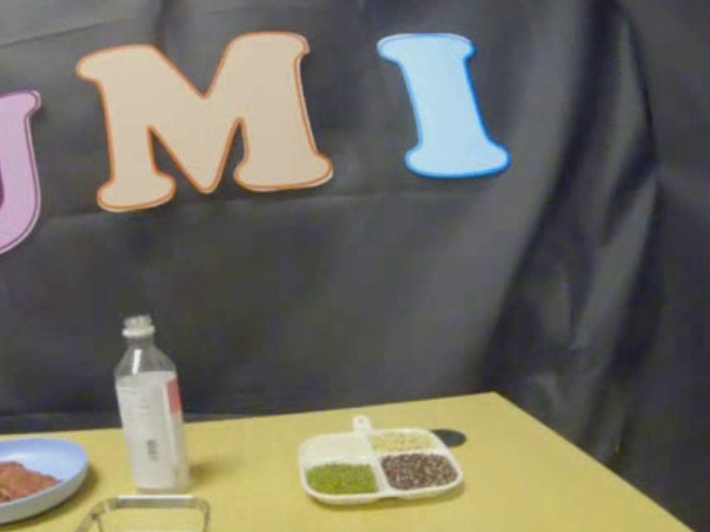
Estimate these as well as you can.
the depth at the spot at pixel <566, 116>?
Around 90.6cm
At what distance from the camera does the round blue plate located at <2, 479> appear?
Around 45.8cm
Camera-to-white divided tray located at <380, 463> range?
Around 52.7cm
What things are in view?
Bottle, blue plate, divided tray, glass-like container, table, black cloth, letters
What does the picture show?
A yellow table holds a clear bottle, a blue plate of reddish-brown food and a white divided tray, in front of a black cloth with large colourful letters on it.
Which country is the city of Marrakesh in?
Morocco
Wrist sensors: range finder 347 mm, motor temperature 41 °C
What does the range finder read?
The range finder reads 347 mm.
